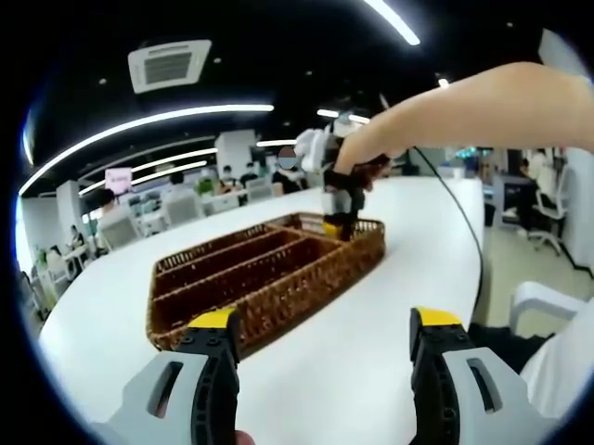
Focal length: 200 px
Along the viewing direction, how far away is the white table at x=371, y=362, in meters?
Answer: About 0.128 meters.
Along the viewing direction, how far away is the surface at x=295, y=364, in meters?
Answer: About 0.136 meters.
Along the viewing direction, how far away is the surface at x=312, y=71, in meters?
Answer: About 2.341 meters.
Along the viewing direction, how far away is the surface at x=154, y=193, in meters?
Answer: About 2.876 meters.
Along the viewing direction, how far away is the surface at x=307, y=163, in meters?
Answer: About 0.297 meters.
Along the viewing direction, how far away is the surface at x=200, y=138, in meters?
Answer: About 3.274 meters.
